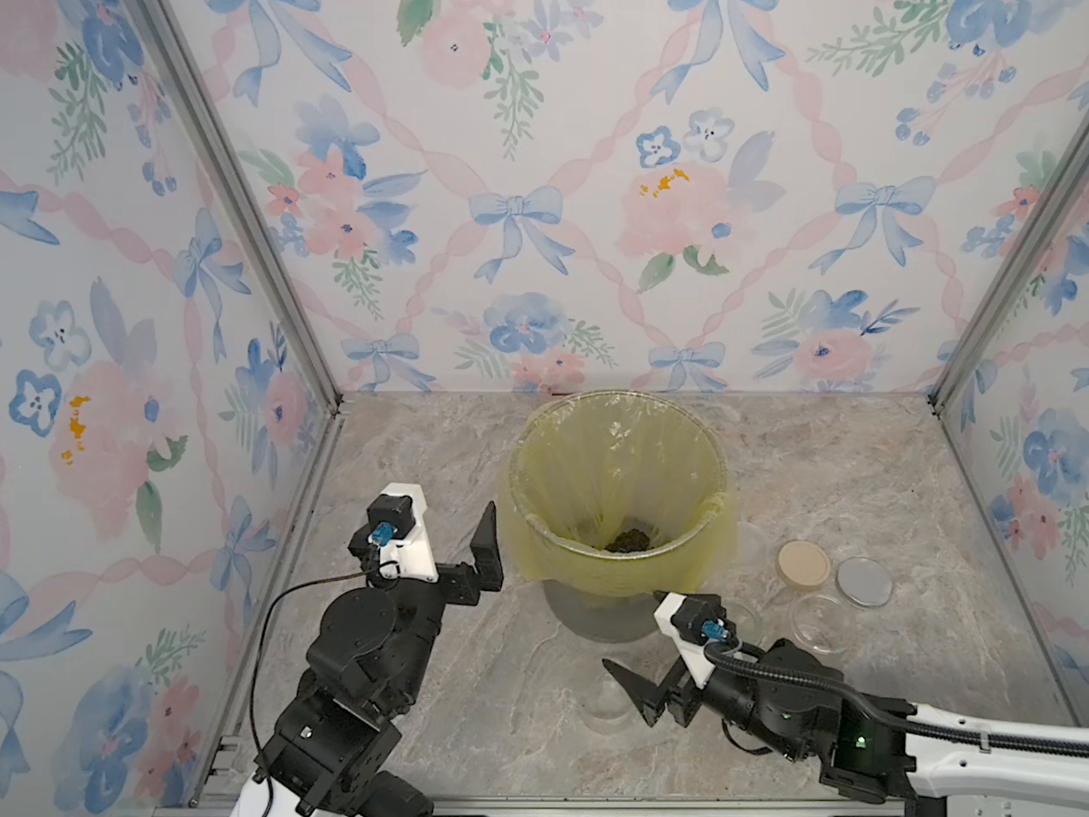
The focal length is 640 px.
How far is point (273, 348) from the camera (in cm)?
108.1
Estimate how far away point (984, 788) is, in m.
0.513
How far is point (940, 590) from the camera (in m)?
0.982
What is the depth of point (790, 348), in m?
1.197
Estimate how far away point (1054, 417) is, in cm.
96.9
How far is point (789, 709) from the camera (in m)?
0.516
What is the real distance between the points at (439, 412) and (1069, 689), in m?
1.115
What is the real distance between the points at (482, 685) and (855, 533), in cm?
63.4
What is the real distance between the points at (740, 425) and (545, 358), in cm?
38.7
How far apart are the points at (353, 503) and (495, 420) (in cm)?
29.1
